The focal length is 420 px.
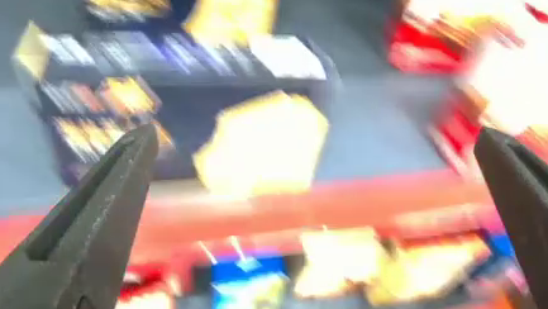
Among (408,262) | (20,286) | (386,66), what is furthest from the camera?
(386,66)

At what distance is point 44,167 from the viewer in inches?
12.78

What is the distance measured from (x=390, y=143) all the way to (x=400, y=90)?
0.276 ft

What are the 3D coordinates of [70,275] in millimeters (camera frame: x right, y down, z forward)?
(-36, 21, 75)

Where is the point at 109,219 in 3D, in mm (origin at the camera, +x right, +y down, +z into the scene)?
(-35, 14, 91)

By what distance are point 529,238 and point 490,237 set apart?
289mm

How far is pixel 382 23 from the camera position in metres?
0.507

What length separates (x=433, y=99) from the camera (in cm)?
44.6

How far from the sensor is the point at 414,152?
0.395m

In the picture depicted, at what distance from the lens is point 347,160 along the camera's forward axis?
0.374 meters

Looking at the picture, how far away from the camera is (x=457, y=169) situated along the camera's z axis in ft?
1.261

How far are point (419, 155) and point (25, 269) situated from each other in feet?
1.208

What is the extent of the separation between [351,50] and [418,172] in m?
0.176

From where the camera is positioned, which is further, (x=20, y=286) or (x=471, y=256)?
(x=471, y=256)

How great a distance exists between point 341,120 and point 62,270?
13.78 inches

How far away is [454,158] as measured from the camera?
39.2cm

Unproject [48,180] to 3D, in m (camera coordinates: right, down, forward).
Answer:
(-0.167, 0.020, 0.317)

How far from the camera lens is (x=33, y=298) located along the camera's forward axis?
7.0cm

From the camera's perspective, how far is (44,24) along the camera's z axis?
42.1 centimetres

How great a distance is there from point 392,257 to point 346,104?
0.164 metres

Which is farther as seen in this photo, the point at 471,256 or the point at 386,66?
the point at 386,66

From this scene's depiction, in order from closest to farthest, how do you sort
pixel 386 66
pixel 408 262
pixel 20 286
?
pixel 20 286 → pixel 408 262 → pixel 386 66

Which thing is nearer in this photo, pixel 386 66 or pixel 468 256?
pixel 468 256
